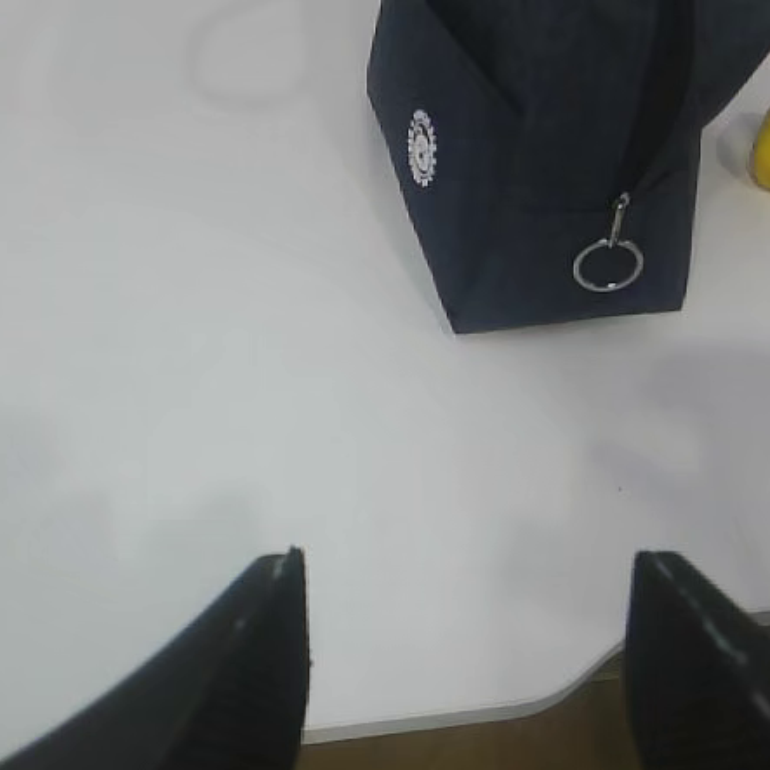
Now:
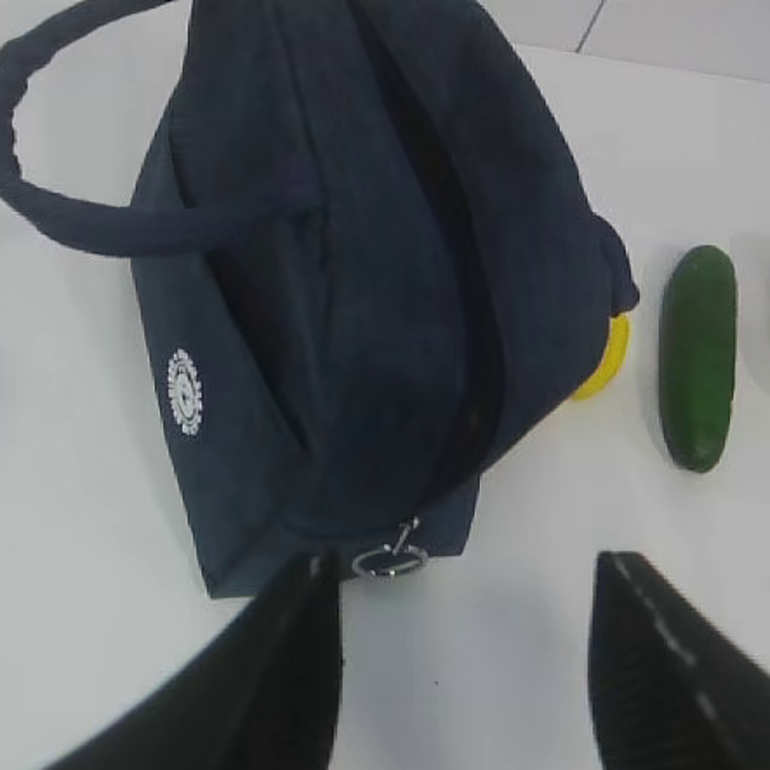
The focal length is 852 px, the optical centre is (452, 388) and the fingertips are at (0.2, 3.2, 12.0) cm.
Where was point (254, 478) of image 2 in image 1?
[481, 176]
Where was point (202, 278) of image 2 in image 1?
[425, 13]
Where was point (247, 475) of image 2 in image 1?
[475, 179]
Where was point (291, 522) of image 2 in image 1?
[512, 194]
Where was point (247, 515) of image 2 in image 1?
[477, 218]
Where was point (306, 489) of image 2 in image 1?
[523, 147]
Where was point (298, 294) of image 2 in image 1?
out of view
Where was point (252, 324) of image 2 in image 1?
[469, 32]
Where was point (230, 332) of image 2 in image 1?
[452, 52]
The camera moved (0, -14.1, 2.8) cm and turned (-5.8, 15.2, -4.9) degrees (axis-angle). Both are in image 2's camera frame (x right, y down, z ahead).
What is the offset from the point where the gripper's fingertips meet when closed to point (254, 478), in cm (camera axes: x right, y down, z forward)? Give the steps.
In image 1: (481, 176)
Lens distortion: small
Corrected for the turn = (481, 176) rotated by (5.8, -15.2, 4.9) degrees = (272, 68)
Shift in y = 68 - 478 = -410 px
Pixels from centre = 68 - 388 = -320 px
Depth = (focal length · move down - pixels from centre · move ahead) / shift = (852 · (-14.1) - (-320) · 2.8) / (-410) = (-12013.2 - (-896)) / (-410) = -11117.2 / (-410) = 27.1 cm
Right of the camera = (x - centre x) · depth / focal length = (254 - 452) · 27.1 / 852 = -6.3 cm
Down from the camera = (y - centre y) · depth / focal length = (478 - 388) · 27.1 / 852 = 2.9 cm
Offset = (right, down, depth) - fingertips = (-6.3, 2.9, 27.1) - (0.2, 3.2, 12.0) = (-6.5, -0.3, 15.1) cm
Would the fingertips close on that exact spot? no
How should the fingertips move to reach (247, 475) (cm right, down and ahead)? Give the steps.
In image 1: (475, 179)
Lens distortion: small
Corrected for the turn = (475, 179) rotated by (5.8, -15.2, 4.9) degrees = (265, 71)
Shift in y = 71 - 475 = -404 px
Pixels from centre = 71 - 388 = -317 px
Depth = (focal length · move down - pixels from centre · move ahead) / shift = (852 · (-14.1) - (-317) · 2.8) / (-404) = (-12013.2 - (-887.6)) / (-404) = -11125.6 / (-404) = 27.5 cm
Right of the camera = (x - centre x) · depth / focal length = (247 - 452) · 27.5 / 852 = -6.6 cm
Down from the camera = (y - centre y) · depth / focal length = (475 - 388) · 27.5 / 852 = 2.8 cm
Offset = (right, down, depth) - fingertips = (-6.6, 2.8, 27.5) - (0.2, 3.2, 12.0) = (-6.8, -0.4, 15.5) cm
Would the fingertips close on that exact spot? no
